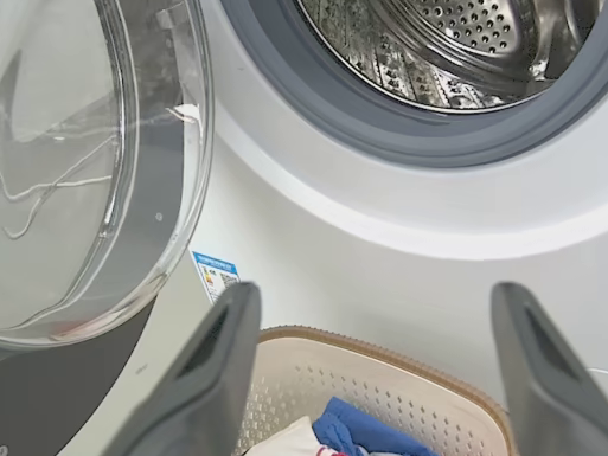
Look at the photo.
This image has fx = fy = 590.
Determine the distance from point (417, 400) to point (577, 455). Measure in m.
0.490
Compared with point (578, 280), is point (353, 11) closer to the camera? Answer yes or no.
No
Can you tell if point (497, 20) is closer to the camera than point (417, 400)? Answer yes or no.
No
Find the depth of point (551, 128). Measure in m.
0.406
